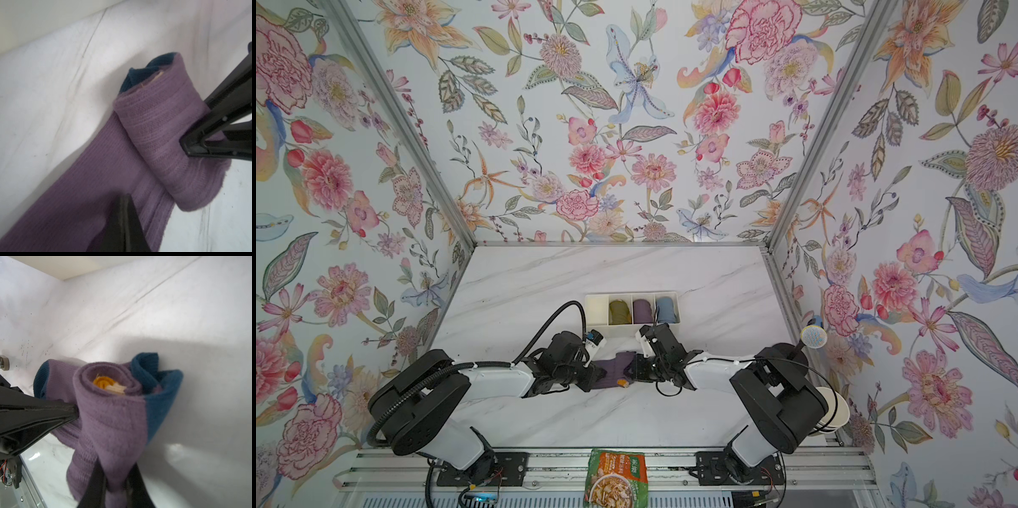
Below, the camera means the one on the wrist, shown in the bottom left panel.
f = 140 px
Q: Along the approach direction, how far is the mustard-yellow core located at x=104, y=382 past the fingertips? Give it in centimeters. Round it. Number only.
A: 1
